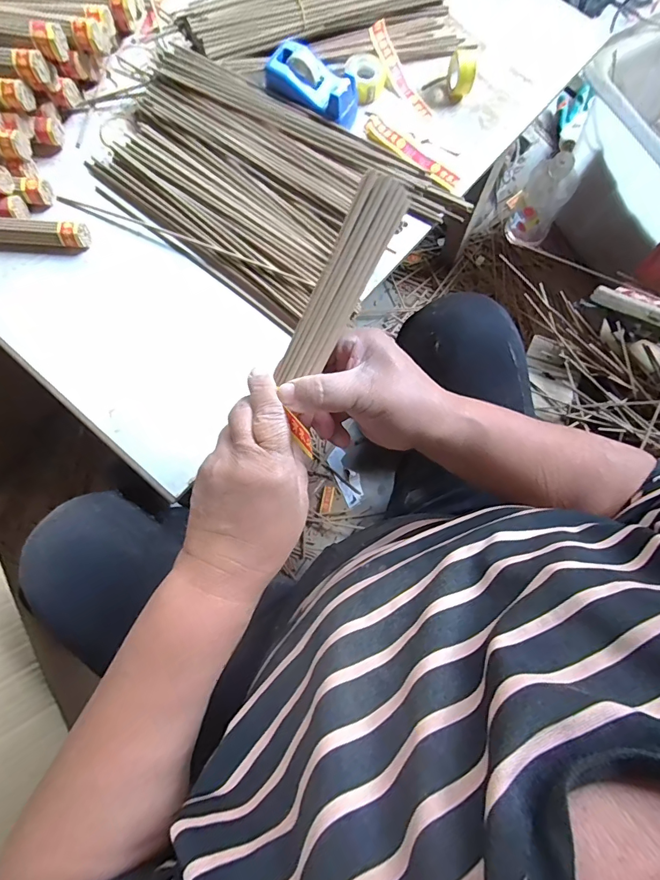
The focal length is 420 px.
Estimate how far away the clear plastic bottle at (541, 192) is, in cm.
89.5
